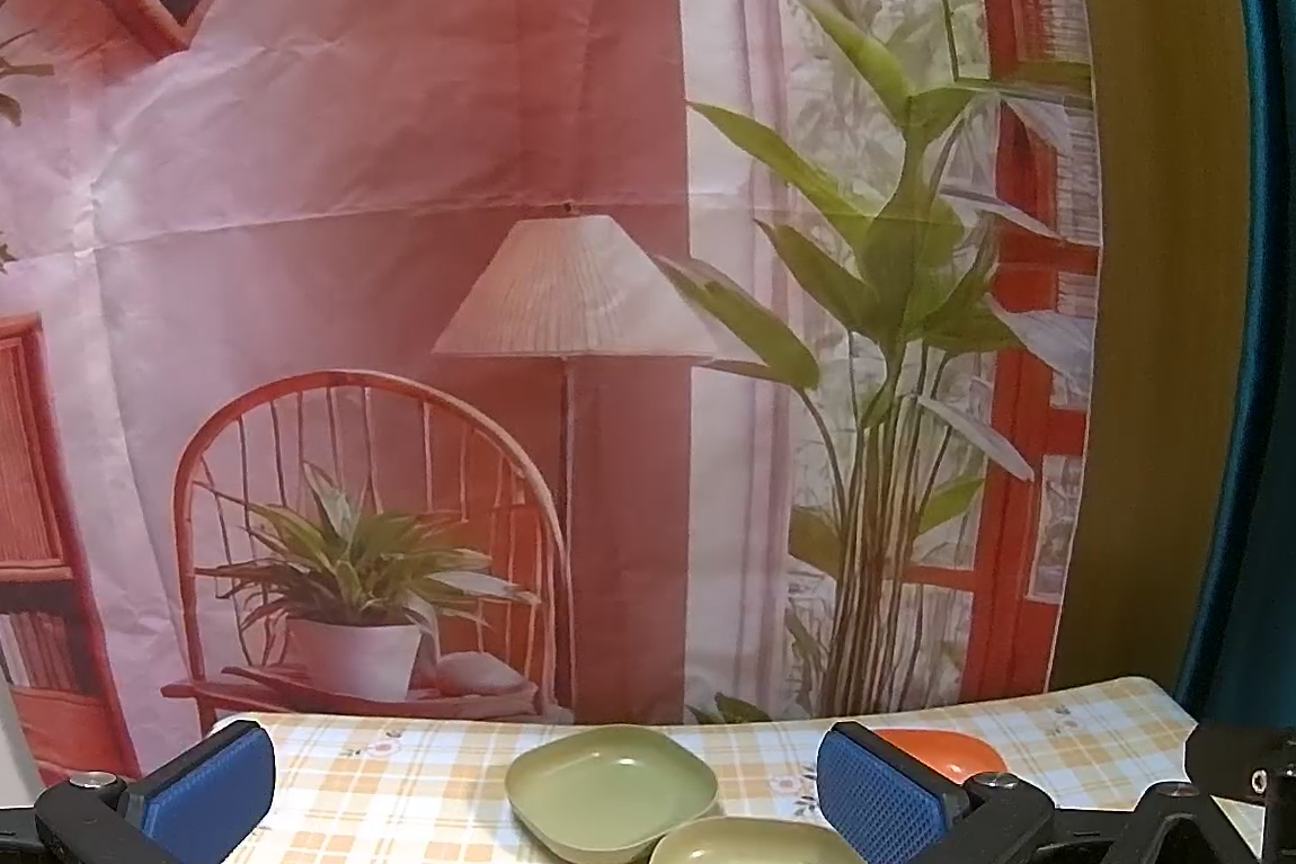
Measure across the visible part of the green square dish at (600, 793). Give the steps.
True span ≈ 13.7 cm
Edges: (523, 824), (705, 763)
Span in pixels = √((705 − 523)² + (824 − 763)²) = 192 px
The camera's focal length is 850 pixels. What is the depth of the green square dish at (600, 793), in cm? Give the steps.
Depth = focal length × true span / span in pixels = 850 × 13.7 / 192 = 60.7 cm
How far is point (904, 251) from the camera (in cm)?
60.5
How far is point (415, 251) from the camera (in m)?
0.651
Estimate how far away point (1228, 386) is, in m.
0.620
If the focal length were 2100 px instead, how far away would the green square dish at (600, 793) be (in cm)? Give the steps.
Depth = focal length × true span / span in pixels = 2100 × 13.7 / 192 = 149.8 cm
